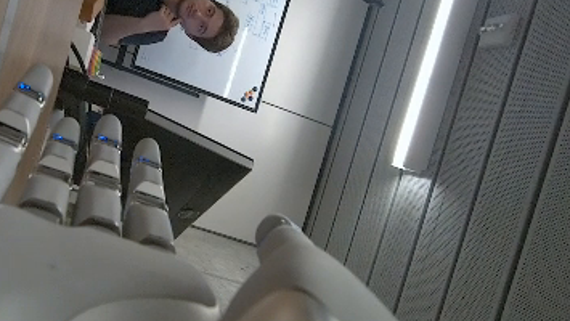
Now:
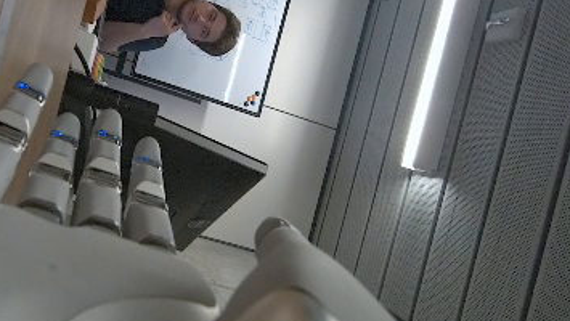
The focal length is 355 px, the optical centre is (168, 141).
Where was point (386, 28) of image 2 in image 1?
[384, 28]
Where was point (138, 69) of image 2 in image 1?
[138, 62]
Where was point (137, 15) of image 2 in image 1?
[136, 9]
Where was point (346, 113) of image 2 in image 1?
[342, 111]
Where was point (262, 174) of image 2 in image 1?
[248, 168]
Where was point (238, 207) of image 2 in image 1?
[228, 200]
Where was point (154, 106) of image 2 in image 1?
[145, 103]
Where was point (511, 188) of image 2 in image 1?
[495, 190]
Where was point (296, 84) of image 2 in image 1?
[293, 81]
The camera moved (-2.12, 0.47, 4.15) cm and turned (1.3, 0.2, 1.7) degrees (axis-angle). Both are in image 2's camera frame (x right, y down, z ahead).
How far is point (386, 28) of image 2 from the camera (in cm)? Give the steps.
Match in image 1: (384, 28)
Lens distortion: small, but non-square pixels can throw off triangulation
Depth ≈ 217.6 cm
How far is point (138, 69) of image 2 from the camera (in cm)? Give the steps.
Match in image 1: (138, 62)
Lens distortion: small
With the camera's turn undone = (138, 62) rotated by (-1.3, -0.2, -1.7) degrees = (135, 71)
Parallax in x = 135 - 138 = -3 px, too small to triangulate
Depth ≈ 195.4 cm
